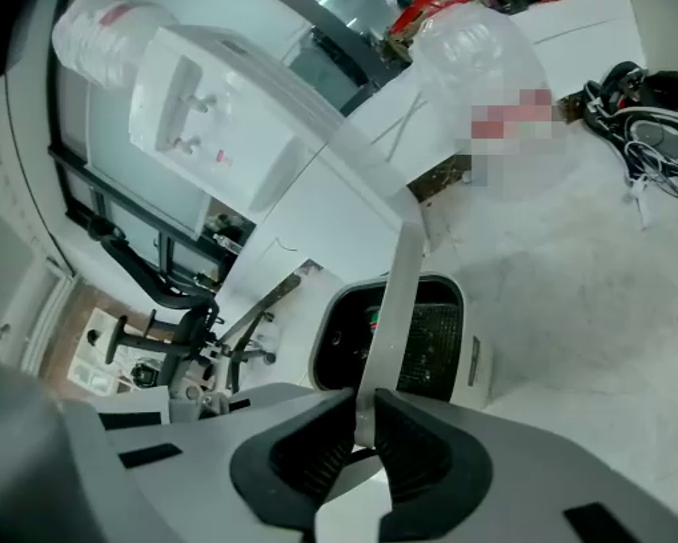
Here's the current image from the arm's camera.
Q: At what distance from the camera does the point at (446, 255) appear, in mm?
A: 505
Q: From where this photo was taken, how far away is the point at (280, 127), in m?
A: 0.354
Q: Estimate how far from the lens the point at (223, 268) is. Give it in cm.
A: 150.1
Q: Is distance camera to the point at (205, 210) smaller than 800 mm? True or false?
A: false
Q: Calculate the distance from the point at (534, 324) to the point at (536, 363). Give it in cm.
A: 7.2
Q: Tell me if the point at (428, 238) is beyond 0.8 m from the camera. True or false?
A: false
